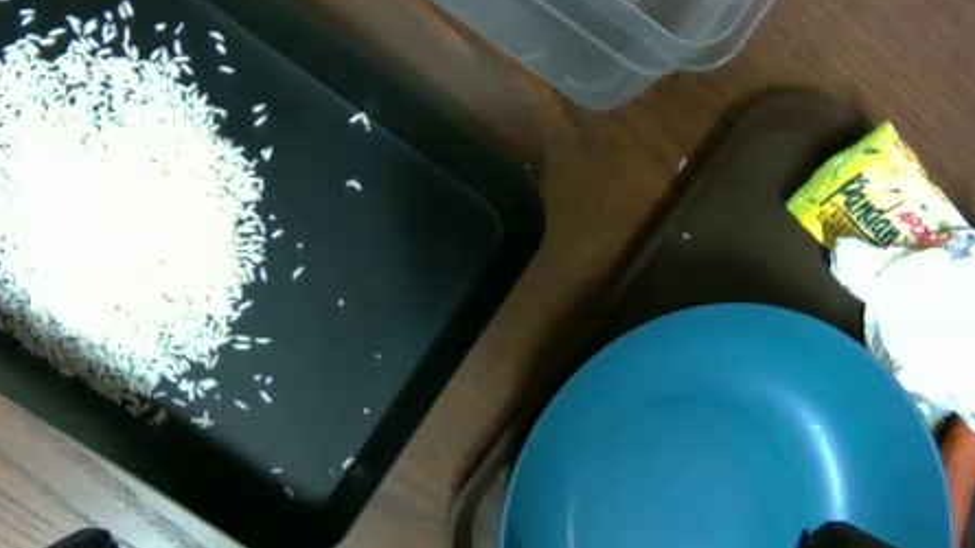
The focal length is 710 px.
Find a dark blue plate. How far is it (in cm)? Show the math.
Position in the image: (730, 432)
Edges: (506, 507), (946, 502)
Apparent size = √((946 - 506)² + (507 - 502)²) = 440 px
True size ≈ 19.2 cm
Distance = focal length · true size / apparent size = 710 · 19.2 / 440 = 31.0 cm
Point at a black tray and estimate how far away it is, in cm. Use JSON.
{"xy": [415, 246], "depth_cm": 32.5}
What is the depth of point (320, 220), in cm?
31.9
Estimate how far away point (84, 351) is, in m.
0.304
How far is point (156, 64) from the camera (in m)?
0.311
